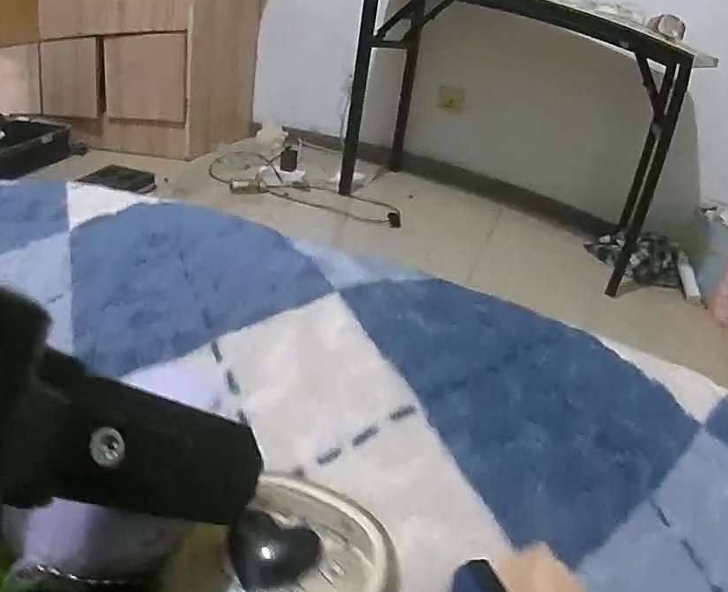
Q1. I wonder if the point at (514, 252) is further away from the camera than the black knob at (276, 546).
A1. yes

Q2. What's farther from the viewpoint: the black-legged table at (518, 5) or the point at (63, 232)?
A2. black-legged table at (518, 5)

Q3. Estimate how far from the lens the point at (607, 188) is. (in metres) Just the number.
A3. 1.57

